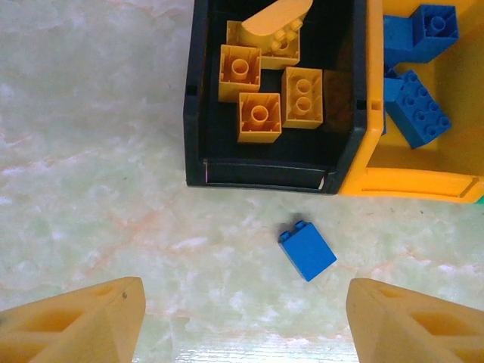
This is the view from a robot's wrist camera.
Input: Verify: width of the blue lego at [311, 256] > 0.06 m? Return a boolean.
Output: false
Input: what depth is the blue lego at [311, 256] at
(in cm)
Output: 24.6
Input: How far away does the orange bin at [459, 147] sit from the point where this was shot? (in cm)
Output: 25.8
